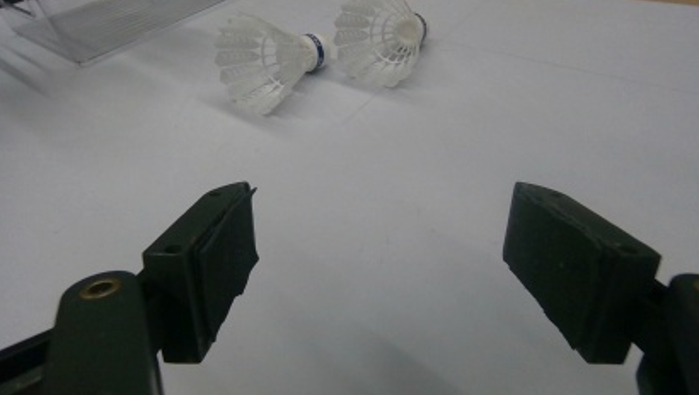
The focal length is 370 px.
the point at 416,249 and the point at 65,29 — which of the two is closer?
the point at 416,249

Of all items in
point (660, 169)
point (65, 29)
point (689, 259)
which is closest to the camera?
point (689, 259)

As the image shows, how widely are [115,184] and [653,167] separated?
28.7 centimetres

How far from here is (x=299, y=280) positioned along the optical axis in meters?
0.157

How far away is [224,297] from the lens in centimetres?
7.9

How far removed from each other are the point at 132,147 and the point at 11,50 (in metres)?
0.242

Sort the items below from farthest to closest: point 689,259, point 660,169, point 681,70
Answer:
point 681,70, point 660,169, point 689,259

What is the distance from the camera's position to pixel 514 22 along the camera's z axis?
311mm

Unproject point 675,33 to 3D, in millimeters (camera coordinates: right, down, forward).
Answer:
(246, -124, 276)

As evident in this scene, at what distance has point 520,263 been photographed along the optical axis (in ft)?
0.316

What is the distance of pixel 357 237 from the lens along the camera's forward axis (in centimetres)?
17.0

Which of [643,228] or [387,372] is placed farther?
[643,228]

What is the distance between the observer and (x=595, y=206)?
0.557 ft

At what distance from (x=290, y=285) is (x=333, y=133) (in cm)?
10.4

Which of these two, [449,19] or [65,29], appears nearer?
[449,19]

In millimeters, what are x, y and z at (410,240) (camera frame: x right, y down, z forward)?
(27, 19, 166)

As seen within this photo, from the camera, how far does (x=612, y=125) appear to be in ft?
0.686

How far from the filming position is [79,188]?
0.689ft

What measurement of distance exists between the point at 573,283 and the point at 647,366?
0.018m

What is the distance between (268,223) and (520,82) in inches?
7.53

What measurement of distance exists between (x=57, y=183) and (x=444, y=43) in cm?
28.3

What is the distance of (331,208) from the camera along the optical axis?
183mm

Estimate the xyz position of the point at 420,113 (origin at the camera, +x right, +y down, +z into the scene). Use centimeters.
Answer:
(4.5, -5.3, 23.3)
